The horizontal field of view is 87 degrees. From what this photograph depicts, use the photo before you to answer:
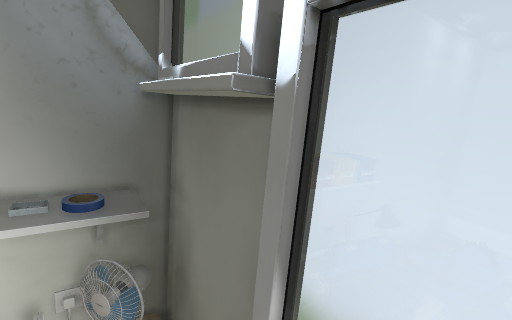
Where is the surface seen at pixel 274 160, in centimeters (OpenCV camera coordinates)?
(2.9, 0.1, 42.9)

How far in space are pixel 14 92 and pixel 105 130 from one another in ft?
0.84

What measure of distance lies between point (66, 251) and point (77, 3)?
82.6 centimetres

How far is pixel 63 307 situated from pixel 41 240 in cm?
26.2

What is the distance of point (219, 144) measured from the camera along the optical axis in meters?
0.75

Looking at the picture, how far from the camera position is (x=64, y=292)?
3.177 feet

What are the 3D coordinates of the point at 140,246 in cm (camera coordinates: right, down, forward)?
(-47.3, 35.4, 110.2)

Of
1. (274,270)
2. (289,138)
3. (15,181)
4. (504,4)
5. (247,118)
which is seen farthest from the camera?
(15,181)

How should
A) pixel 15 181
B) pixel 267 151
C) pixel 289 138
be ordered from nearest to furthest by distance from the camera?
pixel 289 138 → pixel 267 151 → pixel 15 181

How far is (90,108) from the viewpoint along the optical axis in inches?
35.67

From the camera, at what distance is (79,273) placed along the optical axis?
0.99 m

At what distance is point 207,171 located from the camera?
817mm

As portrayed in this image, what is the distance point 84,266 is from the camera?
99.7 centimetres

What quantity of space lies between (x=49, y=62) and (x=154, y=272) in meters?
0.88

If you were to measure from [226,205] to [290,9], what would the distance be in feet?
1.63

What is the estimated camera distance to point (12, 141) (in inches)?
31.93

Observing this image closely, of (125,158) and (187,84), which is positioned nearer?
(187,84)

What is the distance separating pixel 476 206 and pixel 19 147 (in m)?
1.10

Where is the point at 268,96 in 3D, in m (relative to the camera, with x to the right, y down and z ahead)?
(0.023, -0.117, 0.494)

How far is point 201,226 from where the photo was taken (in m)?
0.87

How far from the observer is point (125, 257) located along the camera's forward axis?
1.08 metres

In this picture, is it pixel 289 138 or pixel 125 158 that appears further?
pixel 125 158

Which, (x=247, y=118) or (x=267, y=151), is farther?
(x=247, y=118)
